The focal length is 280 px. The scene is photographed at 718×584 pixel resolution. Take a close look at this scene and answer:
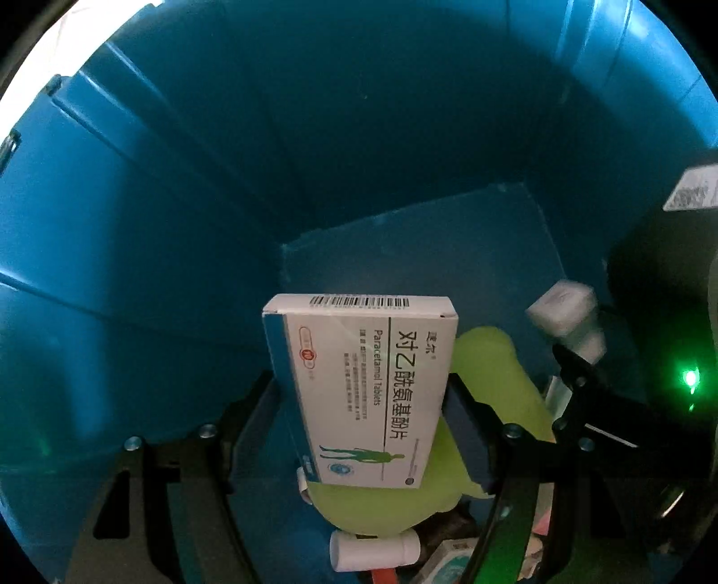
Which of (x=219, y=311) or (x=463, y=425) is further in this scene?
(x=219, y=311)

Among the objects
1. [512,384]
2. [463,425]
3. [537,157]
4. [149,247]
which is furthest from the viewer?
[537,157]

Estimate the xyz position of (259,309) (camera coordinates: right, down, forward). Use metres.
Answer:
(-0.086, 0.006, 0.233)

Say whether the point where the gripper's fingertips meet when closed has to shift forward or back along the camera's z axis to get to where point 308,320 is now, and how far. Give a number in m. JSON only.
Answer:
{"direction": "back", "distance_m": 0.033}

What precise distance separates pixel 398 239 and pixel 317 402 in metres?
0.21

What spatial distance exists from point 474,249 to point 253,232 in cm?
22.4

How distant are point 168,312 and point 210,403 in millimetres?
61

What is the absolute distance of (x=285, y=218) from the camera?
26.6 centimetres

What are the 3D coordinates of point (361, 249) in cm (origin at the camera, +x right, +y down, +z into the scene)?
(0.4, -5.6, 28.7)

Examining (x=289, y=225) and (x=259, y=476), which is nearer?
(x=259, y=476)

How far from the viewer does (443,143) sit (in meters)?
0.20

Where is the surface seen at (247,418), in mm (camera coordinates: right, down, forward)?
(-36, 38, 80)

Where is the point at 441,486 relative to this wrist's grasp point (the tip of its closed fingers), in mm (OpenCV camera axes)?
(56, 86, 17)

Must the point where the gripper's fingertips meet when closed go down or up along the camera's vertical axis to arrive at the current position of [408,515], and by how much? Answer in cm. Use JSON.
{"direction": "down", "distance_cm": 11.8}

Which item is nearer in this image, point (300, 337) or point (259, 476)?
point (300, 337)

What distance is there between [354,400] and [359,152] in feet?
0.62

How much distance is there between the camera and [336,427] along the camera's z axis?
0.12 metres

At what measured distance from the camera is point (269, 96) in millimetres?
135

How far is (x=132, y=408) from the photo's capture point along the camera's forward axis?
0.09 m

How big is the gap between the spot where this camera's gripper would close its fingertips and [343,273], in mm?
168

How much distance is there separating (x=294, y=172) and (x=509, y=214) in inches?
9.08

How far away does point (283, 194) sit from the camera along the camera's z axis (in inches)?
9.13

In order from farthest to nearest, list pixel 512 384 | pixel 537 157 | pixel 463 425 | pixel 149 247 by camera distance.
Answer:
1. pixel 537 157
2. pixel 512 384
3. pixel 149 247
4. pixel 463 425

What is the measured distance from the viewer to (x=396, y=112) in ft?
0.55

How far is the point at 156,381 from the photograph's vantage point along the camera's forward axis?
0.365ft

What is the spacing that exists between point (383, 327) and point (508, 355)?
0.410 ft

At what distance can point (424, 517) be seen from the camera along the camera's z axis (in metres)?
0.16
